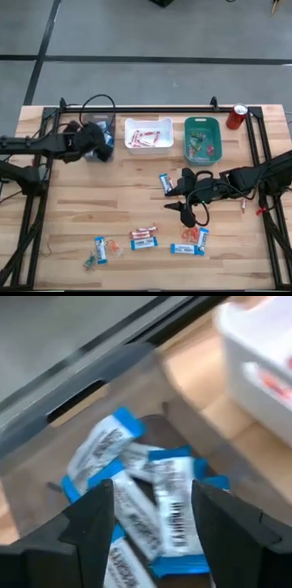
left or right to line up w/ the grey bin at pixel 30,442?
Left

